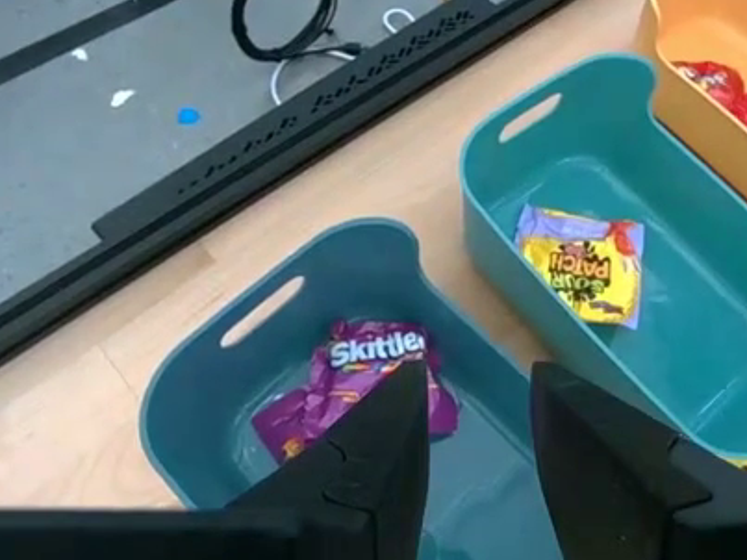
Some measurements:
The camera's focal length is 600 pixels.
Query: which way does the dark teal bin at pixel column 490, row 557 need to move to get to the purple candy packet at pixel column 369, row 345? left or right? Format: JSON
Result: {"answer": "left"}
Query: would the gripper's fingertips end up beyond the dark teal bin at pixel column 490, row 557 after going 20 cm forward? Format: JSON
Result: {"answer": true}
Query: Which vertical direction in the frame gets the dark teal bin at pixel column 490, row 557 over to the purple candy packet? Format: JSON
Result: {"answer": "up"}
